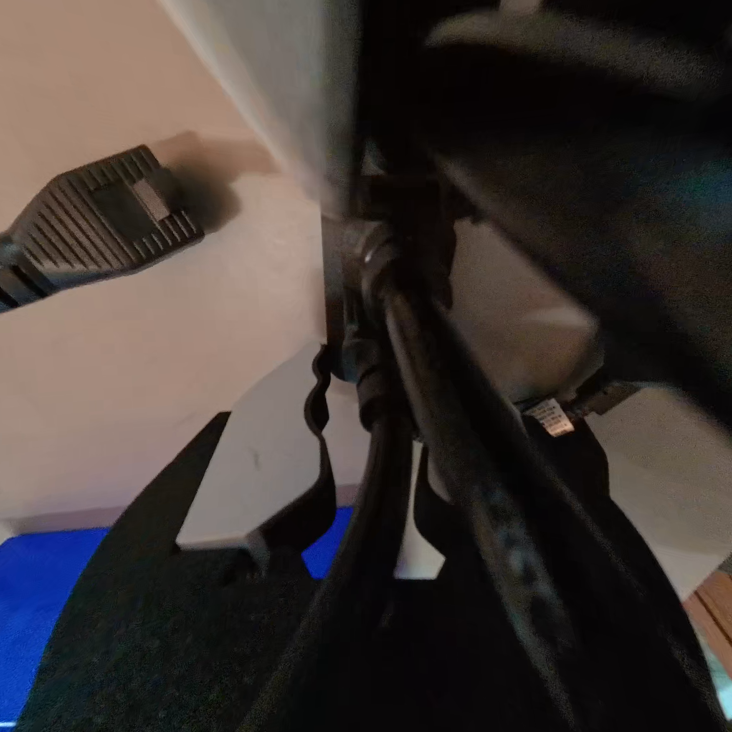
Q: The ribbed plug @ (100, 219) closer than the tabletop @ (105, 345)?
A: Yes
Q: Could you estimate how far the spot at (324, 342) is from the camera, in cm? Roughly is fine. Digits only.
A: 16
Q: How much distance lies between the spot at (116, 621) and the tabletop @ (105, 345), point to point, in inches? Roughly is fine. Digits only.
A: 6
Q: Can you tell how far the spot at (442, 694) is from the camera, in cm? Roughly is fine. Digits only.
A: 4
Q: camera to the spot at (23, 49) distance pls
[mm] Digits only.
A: 107
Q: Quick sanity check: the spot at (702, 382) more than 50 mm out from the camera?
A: No
